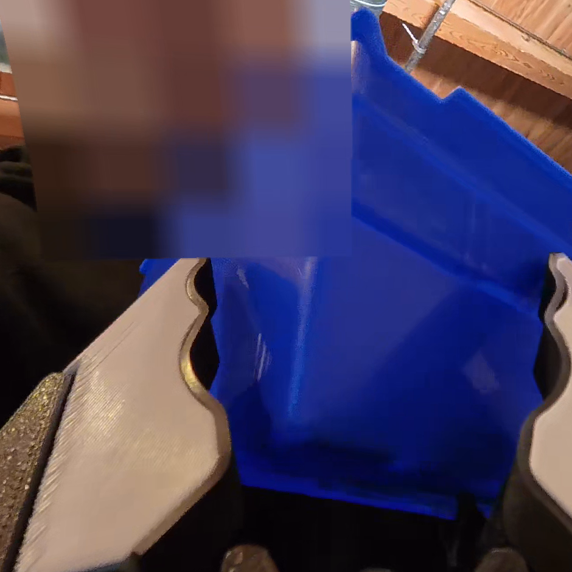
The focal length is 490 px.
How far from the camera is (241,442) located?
117 mm

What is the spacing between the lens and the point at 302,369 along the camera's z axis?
10.8 cm

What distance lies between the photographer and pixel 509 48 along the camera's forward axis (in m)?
2.615

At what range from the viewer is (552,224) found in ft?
0.436

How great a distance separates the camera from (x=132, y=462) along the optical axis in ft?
0.249

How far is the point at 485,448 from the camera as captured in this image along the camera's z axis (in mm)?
124

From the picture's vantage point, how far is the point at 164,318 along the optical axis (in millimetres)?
107
